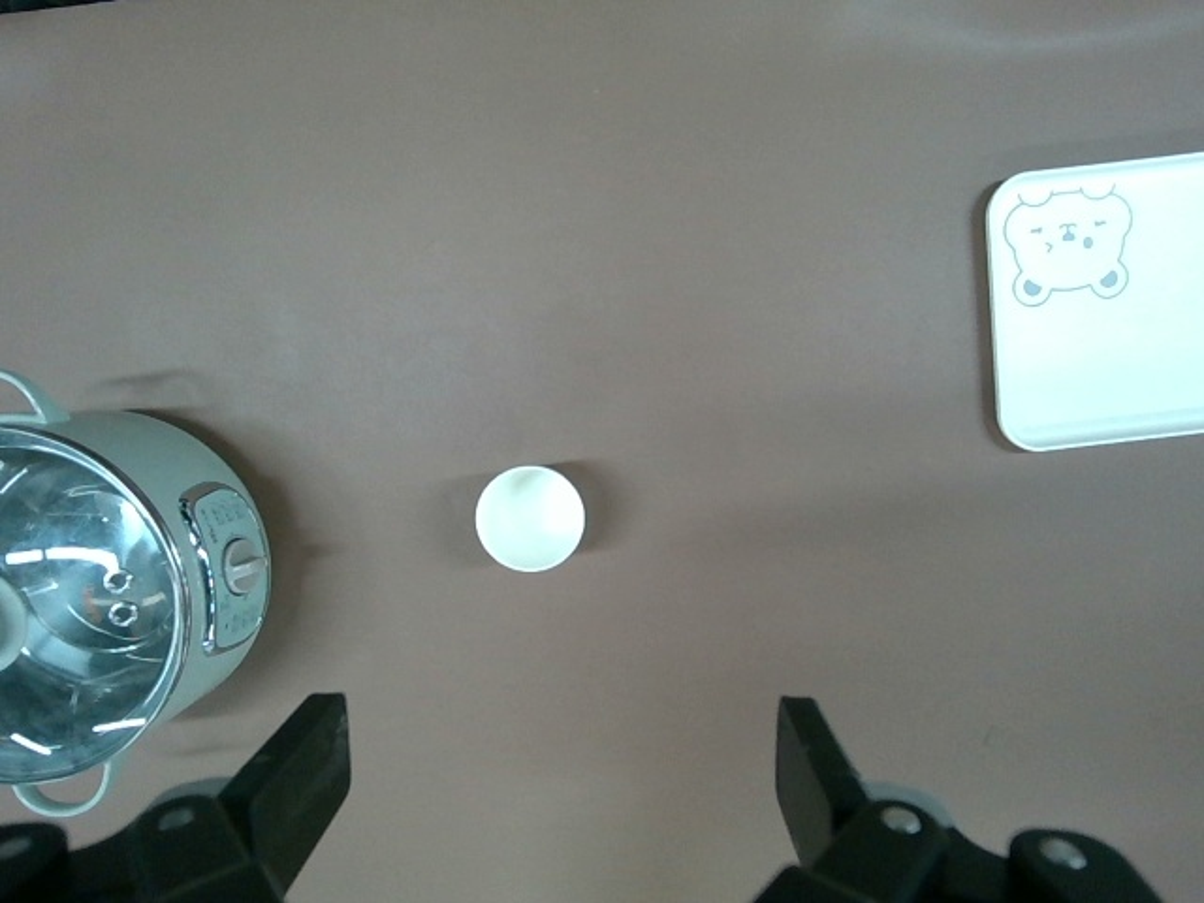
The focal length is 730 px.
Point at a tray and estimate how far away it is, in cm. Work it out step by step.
Location: (1093, 245)
Endpoints: (1093, 167), (1107, 443)
Apparent size = √((1107 - 1093)² + (443 - 167)²) = 276 px
Real size ≈ 22.1 cm
Depth = focal length · real size / apparent size = 730 · 22.1 / 276 = 58.5 cm
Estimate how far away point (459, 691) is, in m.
0.620
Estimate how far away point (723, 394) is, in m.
0.595
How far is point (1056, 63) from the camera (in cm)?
56.9
